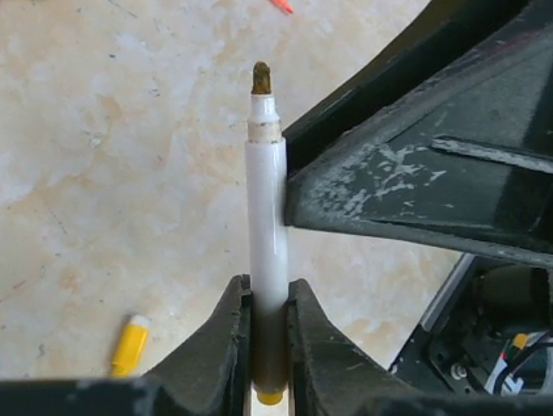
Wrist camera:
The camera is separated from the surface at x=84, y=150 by 31.3 cm.
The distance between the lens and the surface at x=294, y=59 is 42.8 cm.
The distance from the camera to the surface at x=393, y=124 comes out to 10.6 cm.
